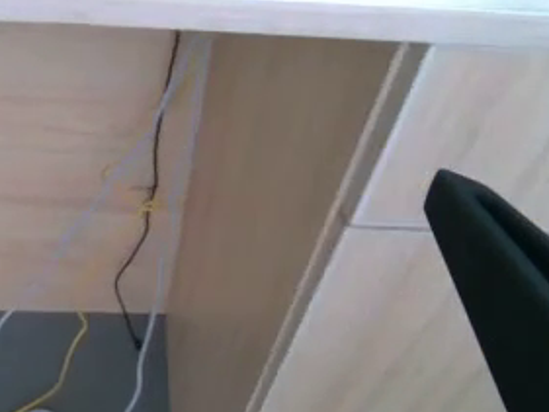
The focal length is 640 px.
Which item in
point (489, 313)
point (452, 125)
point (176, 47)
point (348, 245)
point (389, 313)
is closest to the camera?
point (489, 313)

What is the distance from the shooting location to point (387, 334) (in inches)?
20.16

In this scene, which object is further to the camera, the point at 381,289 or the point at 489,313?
the point at 381,289

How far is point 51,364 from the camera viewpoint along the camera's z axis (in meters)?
1.135

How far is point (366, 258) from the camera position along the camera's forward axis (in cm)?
43.9

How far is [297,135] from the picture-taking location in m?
0.502

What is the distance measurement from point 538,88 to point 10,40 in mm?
669

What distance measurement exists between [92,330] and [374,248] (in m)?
0.890

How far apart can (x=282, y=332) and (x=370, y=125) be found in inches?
8.06

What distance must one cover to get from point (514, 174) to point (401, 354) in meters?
0.193

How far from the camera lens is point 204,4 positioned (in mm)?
284

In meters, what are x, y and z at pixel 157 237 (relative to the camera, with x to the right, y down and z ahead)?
(-0.201, 0.054, 1.101)

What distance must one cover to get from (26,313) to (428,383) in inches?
33.77

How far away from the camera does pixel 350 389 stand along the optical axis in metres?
0.571

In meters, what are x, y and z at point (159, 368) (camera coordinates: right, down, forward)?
(-0.212, 0.300, 1.182)

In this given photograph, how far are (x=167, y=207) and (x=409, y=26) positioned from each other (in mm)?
778

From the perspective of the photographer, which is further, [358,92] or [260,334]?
[260,334]

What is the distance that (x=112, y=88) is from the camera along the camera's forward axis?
883 millimetres

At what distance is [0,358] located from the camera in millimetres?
1121

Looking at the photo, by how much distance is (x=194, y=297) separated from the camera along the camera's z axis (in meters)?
0.913

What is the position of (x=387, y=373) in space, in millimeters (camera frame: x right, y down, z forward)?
(88, 137, 557)

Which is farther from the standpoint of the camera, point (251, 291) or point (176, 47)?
point (176, 47)

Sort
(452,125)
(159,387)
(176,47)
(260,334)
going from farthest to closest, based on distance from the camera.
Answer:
(159,387) → (176,47) → (260,334) → (452,125)
